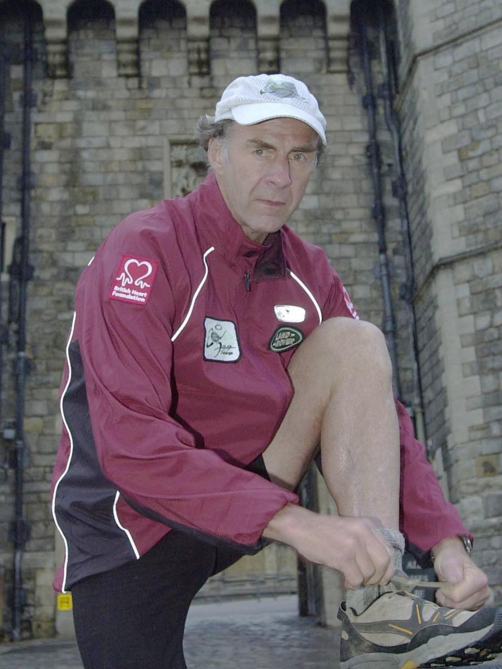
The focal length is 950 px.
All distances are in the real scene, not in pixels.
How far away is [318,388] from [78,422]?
53cm

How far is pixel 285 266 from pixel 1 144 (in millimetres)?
10252

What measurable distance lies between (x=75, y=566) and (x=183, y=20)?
1136 cm

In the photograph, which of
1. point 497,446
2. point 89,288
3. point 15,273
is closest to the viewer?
point 89,288

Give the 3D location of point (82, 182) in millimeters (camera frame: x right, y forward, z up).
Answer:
(-2074, 11716, 1872)

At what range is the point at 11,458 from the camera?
35.1 feet

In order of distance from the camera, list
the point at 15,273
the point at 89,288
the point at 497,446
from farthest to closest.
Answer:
the point at 15,273, the point at 497,446, the point at 89,288

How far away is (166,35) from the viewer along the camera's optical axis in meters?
12.4

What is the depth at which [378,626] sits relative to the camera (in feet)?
5.71

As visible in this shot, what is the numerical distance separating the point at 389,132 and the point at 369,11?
1803 millimetres

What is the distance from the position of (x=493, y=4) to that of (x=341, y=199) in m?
2.80

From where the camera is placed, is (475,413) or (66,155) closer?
(475,413)

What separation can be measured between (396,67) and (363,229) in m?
2.30

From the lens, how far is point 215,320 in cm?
205

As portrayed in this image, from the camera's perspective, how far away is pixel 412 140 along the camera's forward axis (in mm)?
11252

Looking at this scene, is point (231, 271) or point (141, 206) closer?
point (231, 271)

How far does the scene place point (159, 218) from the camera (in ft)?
6.92

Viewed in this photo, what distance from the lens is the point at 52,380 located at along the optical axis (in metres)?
11.0

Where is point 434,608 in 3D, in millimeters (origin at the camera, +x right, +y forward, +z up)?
(336, 1731, -502)

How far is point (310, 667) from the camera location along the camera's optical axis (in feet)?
22.2

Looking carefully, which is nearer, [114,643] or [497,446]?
[114,643]

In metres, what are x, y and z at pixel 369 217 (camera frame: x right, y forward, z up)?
(1.45, 11.67, 1.43)

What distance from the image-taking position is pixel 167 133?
11.9 metres
